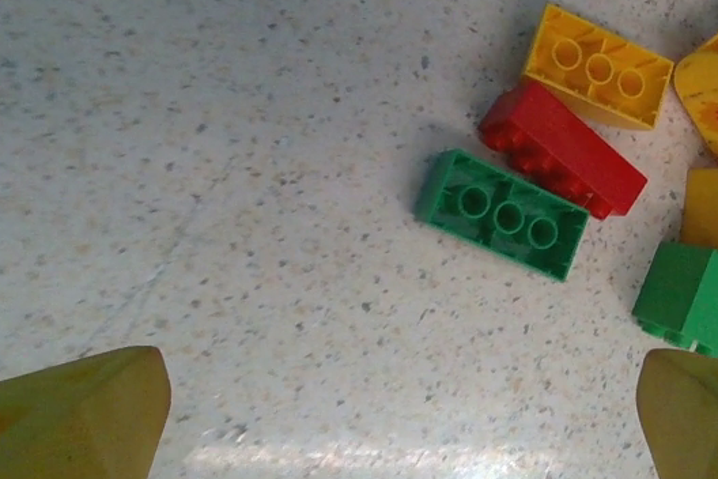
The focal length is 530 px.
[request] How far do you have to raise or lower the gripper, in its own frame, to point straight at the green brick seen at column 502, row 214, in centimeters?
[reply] 3.8 cm down.
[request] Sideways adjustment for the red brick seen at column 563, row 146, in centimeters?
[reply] 6.3 cm right.
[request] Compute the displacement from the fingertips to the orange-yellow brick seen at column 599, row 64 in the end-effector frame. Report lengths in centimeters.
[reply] 8.4 cm right, then 1.5 cm up, then 15.8 cm forward.
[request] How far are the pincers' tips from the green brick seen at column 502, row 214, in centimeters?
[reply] Approx. 13.4 cm.
